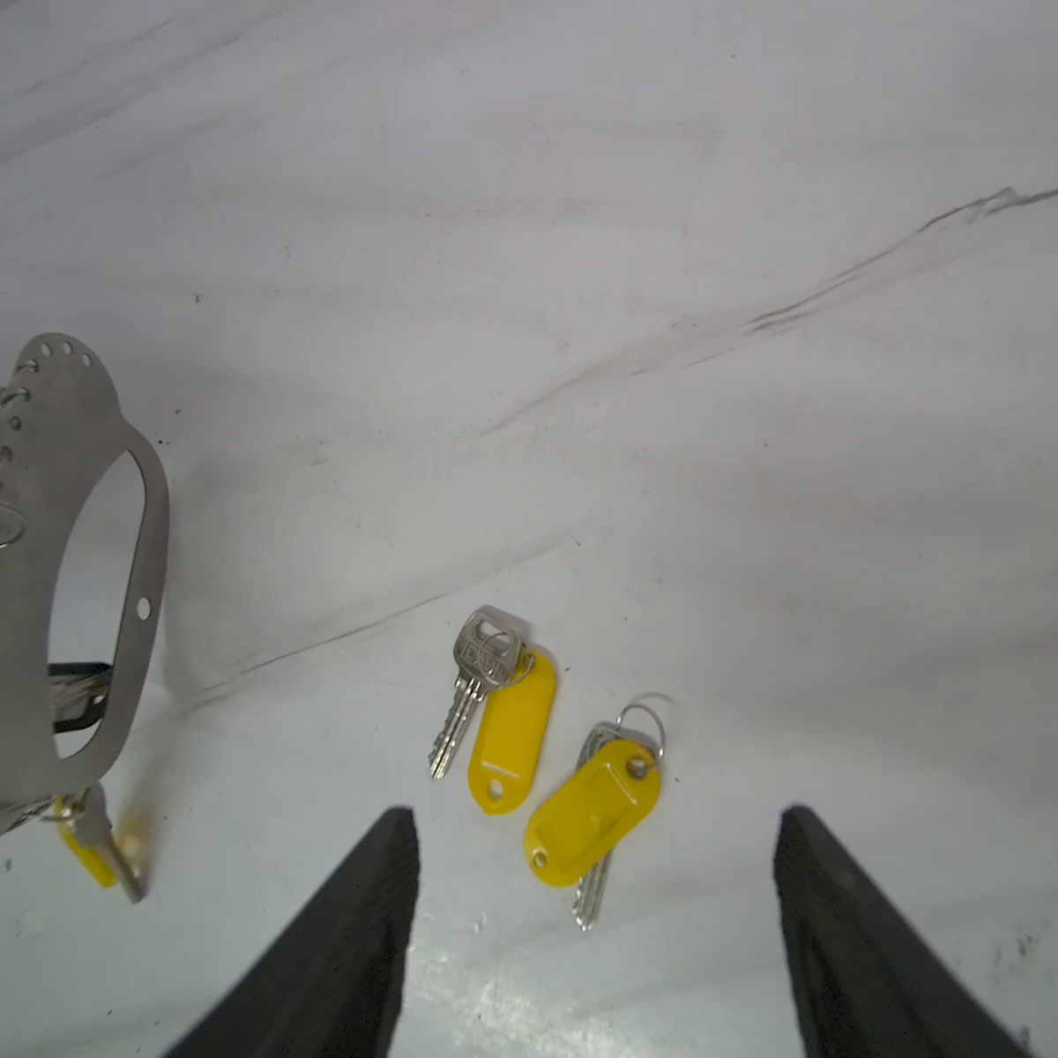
<question>width of the yellow tag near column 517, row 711 more than 0.9 centimeters?</question>
<answer>Yes</answer>
<question>With respect to the small silver key near column 487, row 644, what is the relative position of the yellow tag near column 517, row 711 along the camera's left/right, up/down and forward/back axes? Answer in centimetres.</question>
<answer>1.2 centimeters right; 1.8 centimeters down; 0.9 centimeters back</answer>
